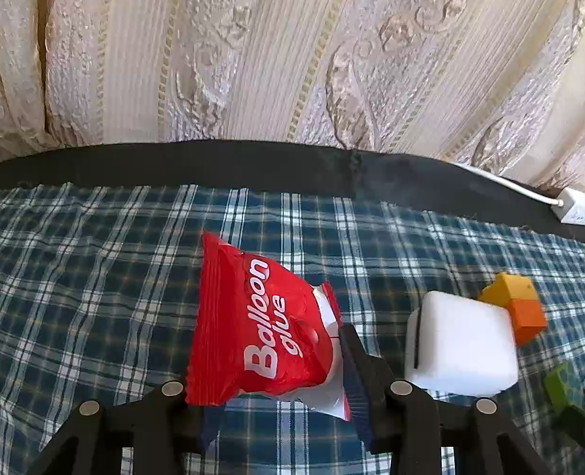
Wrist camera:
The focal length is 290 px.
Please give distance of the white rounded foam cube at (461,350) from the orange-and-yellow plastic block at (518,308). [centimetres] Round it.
6 cm
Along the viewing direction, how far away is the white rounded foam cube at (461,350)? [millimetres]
112 mm
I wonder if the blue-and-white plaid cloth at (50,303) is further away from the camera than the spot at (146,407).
yes
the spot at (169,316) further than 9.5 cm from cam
yes
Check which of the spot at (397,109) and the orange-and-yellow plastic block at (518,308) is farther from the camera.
the spot at (397,109)
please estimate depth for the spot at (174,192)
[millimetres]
200 mm
